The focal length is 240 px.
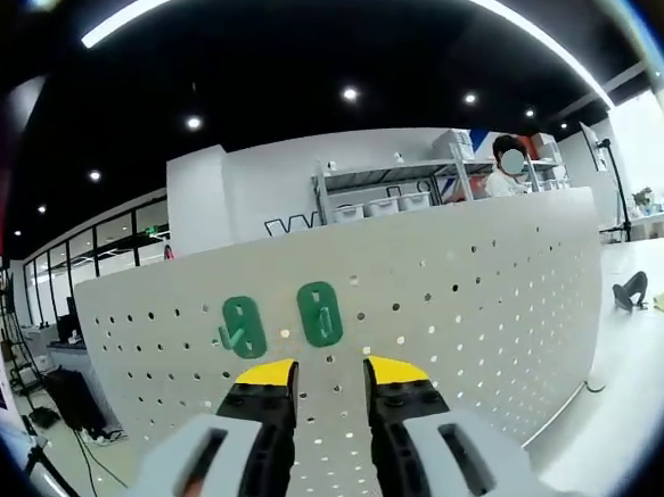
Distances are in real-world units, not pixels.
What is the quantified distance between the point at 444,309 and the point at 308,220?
2.488m

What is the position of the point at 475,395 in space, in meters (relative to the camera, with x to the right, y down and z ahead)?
(0.137, 0.139, 0.167)

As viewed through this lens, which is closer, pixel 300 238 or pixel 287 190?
pixel 300 238

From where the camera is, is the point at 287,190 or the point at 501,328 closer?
the point at 501,328

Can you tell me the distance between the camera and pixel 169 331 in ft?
0.463

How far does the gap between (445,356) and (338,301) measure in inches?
4.00

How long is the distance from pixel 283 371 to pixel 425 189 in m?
3.048

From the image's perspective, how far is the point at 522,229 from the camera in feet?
0.589

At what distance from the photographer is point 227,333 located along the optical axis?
5.78 inches

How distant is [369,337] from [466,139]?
3.058m

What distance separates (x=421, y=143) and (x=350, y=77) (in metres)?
1.303

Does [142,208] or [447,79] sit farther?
[142,208]

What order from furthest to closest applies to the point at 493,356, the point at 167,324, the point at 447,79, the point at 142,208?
1. the point at 142,208
2. the point at 447,79
3. the point at 493,356
4. the point at 167,324

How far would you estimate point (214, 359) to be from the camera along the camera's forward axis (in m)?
0.145

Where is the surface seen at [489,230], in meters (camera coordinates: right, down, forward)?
(0.134, -0.015, 0.173)

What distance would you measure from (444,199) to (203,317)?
3.098m

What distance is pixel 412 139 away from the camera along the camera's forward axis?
2859 millimetres

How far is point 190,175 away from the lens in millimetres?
2217

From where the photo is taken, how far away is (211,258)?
0.148 m

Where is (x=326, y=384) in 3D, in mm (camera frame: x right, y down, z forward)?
(-4, 98, 153)

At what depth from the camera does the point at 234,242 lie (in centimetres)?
232.1

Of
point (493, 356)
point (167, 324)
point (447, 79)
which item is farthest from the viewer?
point (447, 79)

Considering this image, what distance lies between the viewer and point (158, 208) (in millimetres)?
2843
